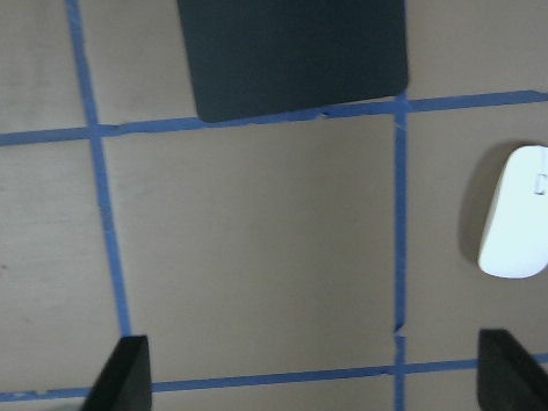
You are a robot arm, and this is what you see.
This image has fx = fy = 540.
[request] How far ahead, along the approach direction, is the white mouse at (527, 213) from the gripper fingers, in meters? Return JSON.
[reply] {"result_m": 0.256}
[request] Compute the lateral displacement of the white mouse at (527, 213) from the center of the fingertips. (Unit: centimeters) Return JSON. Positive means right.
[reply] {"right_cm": 18.6}
